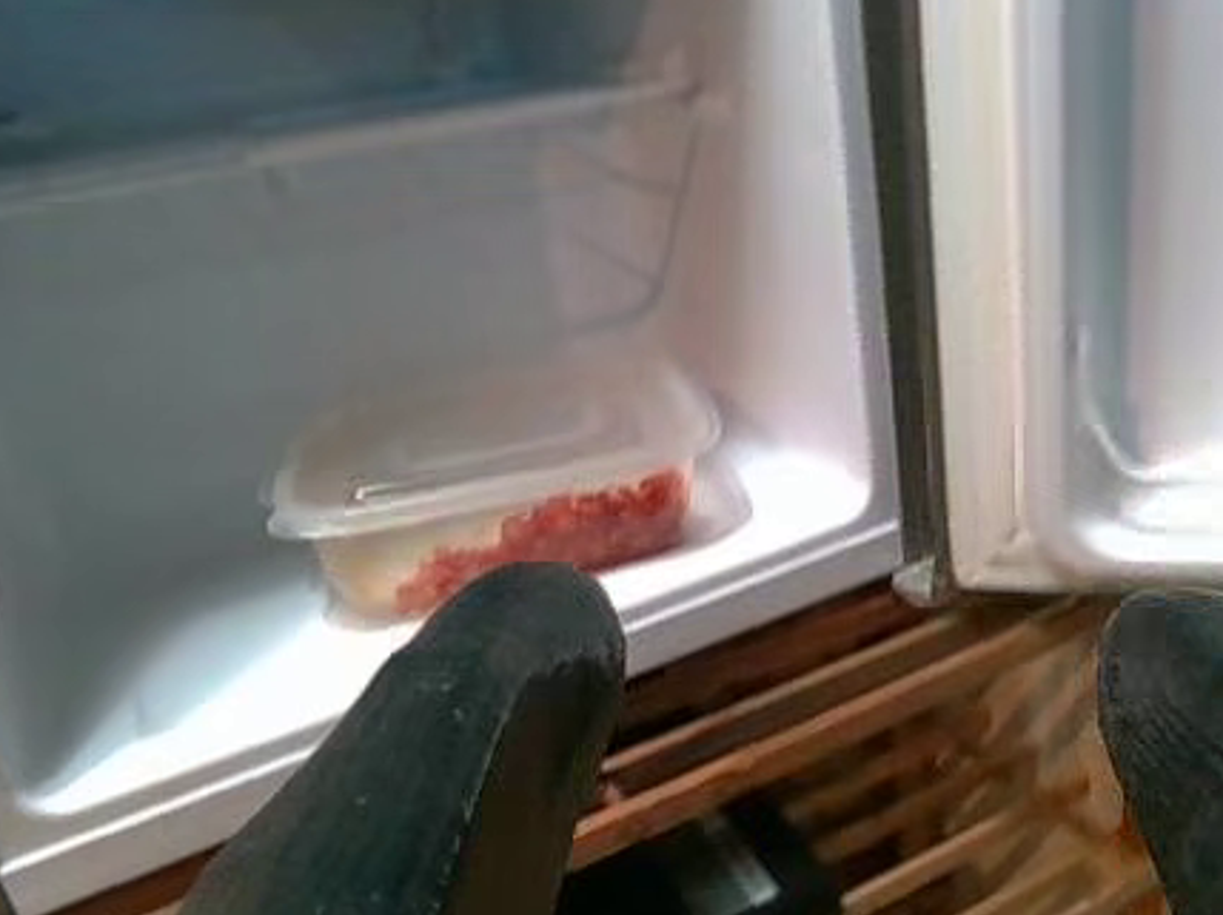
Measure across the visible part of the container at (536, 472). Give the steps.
Physical size ≈ 18.2 cm
Edge pixels: (280, 538), (716, 426)
Size in pixels = √((716 - 280)² + (538 - 426)²) = 450 px
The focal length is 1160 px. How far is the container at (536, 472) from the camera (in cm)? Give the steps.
Depth = focal length · physical size / size in pixels = 1160 · 18.2 / 450 = 46.9 cm
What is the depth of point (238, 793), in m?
0.399
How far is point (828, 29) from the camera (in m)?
0.411
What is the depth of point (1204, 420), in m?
0.395
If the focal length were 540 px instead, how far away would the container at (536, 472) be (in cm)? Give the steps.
Depth = focal length · physical size / size in pixels = 540 · 18.2 / 450 = 21.8 cm
